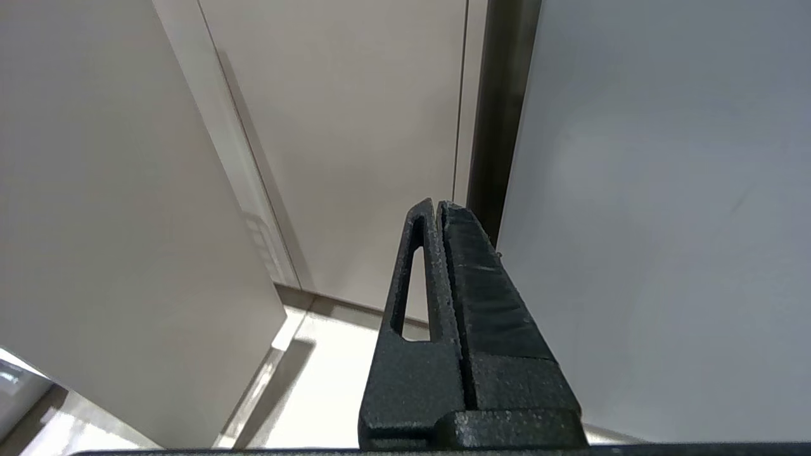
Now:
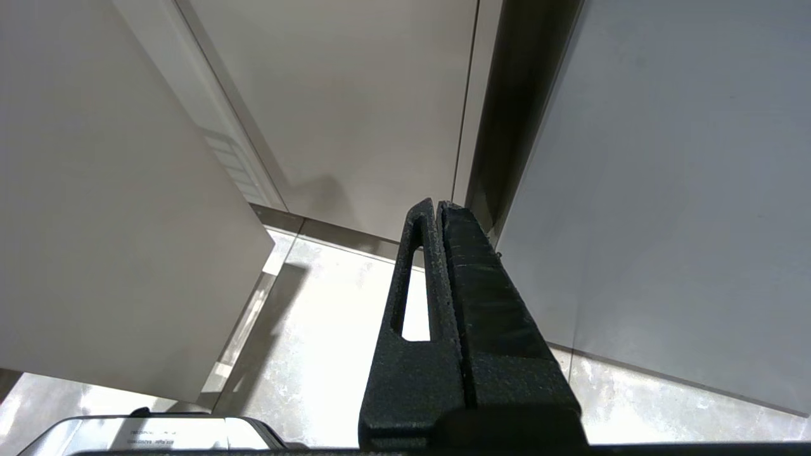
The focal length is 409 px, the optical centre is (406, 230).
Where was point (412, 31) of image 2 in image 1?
[414, 132]
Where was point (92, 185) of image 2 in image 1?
[159, 241]
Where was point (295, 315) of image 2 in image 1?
[299, 387]
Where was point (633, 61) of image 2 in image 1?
[563, 145]
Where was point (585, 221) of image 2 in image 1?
[553, 274]
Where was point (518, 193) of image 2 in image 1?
[498, 251]
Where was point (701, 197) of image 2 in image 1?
[634, 247]
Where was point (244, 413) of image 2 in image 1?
out of view
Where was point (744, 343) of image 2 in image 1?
[713, 395]
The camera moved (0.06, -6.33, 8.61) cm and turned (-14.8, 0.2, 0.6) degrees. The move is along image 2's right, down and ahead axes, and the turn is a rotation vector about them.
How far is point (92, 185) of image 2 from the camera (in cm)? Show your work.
Same point in image 1: (159, 241)
Lens distortion: small
With the camera's turn undone = (159, 241) rotated by (14.8, -0.2, -0.6) degrees = (150, 136)
Disparity in x = 150 − 92 = 58 px
Pixels from centre = 150 − 406 = -256 px
Depth = (focal length × move right − pixels from centre × move ahead) / disparity = (409 × 0.06 − (-256) × 8.61) / 58 = (24.54 − (-2204.16)) / 58 = 2228.7 / 58 = 38.4 cm
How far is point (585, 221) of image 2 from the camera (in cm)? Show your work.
Same point in image 1: (553, 274)
Lens distortion: small
With the camera's turn undone = (553, 274) rotated by (14.8, -0.2, -0.6) degrees = (552, 166)
Disparity in y = 166 − 221 = -55 px
Pixels from centre = 166 − 230 = -64 px
Depth = (focal length × move down − pixels from centre × move ahead) / disparity = (409 × (-6.33) − (-64) × 8.61) / (-55) = (-2588.97 − (-551.04)) / (-55) = -2037.93 / (-55) = 37.1 cm
